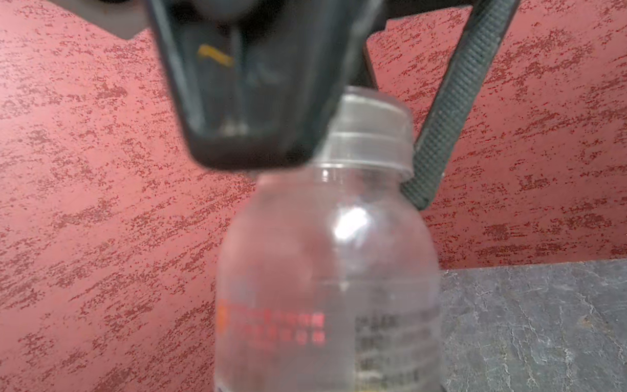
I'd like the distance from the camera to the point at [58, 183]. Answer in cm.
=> Close to 44.1 centimetres.
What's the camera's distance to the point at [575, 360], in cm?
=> The camera is 34.8 centimetres from the point at [575, 360].
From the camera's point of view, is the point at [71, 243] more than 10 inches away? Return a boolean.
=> true
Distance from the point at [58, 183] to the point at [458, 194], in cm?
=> It's about 62.4 centimetres.
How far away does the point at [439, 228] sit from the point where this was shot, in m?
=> Roughly 0.687 metres.
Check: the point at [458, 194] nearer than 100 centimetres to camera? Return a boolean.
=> true
